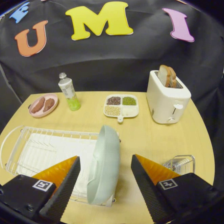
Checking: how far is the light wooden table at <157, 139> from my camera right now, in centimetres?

about 37.0 centimetres

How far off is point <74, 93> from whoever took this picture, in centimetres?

about 46.3 centimetres

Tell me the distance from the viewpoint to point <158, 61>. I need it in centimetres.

about 52.2 centimetres

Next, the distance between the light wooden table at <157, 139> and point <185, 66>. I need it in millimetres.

about 553 millimetres

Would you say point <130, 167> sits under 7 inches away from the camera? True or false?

false

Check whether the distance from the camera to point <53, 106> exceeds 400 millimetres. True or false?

true

